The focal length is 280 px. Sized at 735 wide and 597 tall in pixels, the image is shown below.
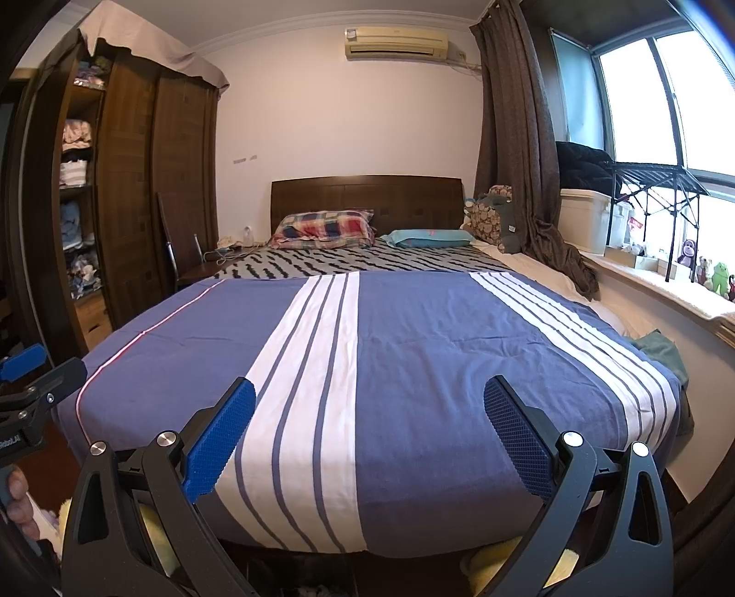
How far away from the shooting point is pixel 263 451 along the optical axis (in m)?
0.312

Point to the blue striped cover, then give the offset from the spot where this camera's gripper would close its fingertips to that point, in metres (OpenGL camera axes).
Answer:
(414, 349), offset (0.091, -0.056, -0.412)

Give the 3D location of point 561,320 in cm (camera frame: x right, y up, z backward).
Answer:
(54.2, -5.2, -65.4)

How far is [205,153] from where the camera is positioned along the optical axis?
1.853 metres

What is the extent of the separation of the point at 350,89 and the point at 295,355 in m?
2.220

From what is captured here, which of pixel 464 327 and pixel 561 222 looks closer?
pixel 464 327

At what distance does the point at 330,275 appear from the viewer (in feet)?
3.735

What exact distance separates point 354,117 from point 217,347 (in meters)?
2.068

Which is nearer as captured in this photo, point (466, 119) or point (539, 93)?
point (539, 93)

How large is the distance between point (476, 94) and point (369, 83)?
0.895m

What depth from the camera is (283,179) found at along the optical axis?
205.9 cm

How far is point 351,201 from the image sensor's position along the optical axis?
204.2 cm

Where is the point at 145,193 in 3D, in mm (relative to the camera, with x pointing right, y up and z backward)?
(-1386, 683, -1270)

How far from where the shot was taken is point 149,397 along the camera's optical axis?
0.378 metres

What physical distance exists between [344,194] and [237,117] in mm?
1233

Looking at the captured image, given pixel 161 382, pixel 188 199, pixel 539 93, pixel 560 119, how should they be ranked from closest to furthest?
pixel 161 382 < pixel 539 93 < pixel 560 119 < pixel 188 199

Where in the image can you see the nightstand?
(230, 250)

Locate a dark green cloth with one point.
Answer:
(662, 349)

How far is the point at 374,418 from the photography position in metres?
0.364

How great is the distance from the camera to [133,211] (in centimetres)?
119.6
